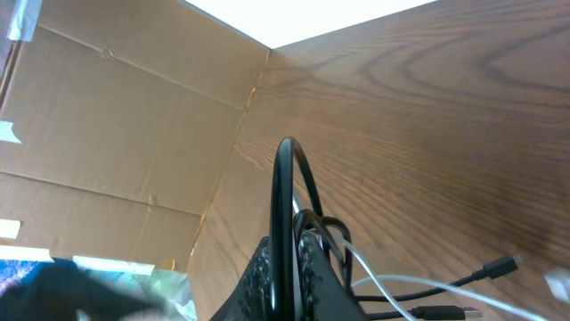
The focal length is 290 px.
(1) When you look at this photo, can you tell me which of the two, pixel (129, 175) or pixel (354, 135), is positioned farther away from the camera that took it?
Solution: pixel (129, 175)
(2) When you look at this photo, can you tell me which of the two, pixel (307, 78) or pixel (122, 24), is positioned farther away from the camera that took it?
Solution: pixel (122, 24)
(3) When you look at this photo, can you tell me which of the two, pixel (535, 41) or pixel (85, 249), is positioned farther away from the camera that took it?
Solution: pixel (85, 249)
